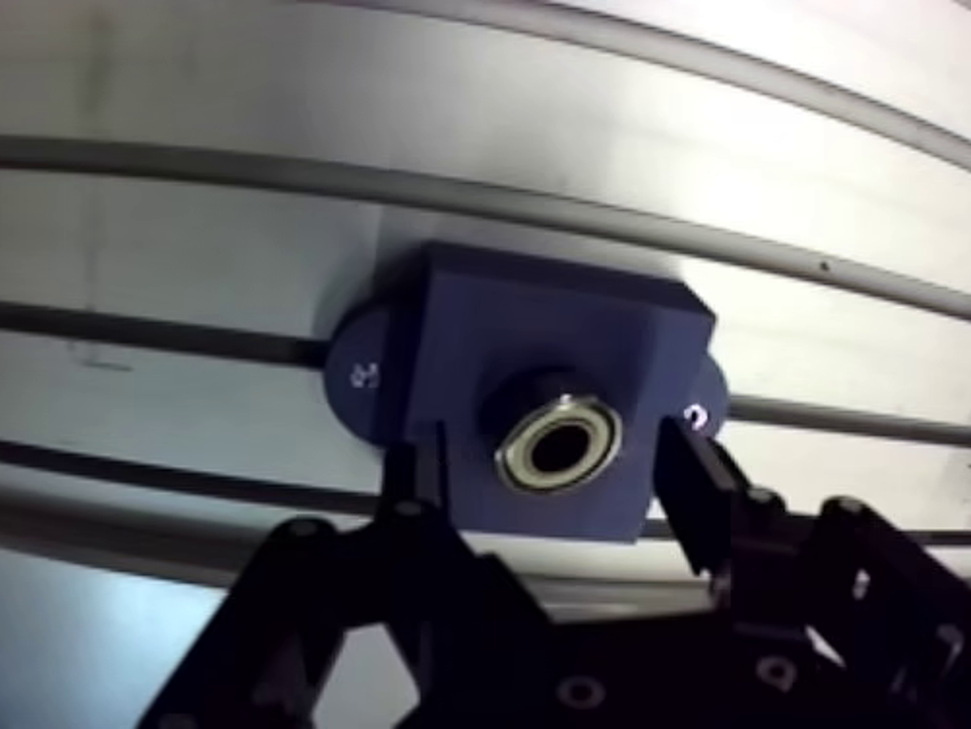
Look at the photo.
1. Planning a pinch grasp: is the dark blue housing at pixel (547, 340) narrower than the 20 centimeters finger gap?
yep
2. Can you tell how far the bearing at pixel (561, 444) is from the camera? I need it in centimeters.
19 centimeters
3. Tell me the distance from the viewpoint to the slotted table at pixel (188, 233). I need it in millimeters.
189 millimeters
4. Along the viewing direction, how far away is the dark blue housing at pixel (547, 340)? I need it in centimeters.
18 centimeters
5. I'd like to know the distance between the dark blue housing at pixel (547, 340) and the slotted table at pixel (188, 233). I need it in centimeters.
10 centimeters
